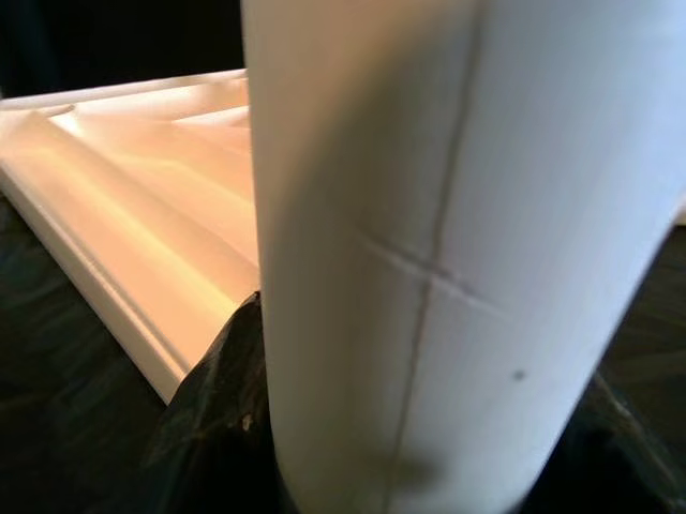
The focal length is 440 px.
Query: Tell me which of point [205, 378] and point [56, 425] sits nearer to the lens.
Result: point [205, 378]
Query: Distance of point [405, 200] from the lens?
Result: 50 mm
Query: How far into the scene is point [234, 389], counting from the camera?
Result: 61 mm
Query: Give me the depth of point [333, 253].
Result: 56 mm
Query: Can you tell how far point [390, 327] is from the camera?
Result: 56 mm
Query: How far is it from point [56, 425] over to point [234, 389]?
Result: 127 mm
